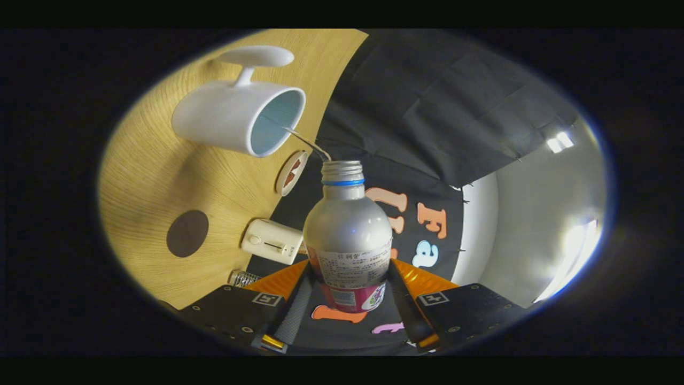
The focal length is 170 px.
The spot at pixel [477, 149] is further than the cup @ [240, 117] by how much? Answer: 678 millimetres
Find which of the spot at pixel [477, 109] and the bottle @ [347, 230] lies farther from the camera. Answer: The spot at pixel [477, 109]
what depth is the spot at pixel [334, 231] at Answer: 101 millimetres
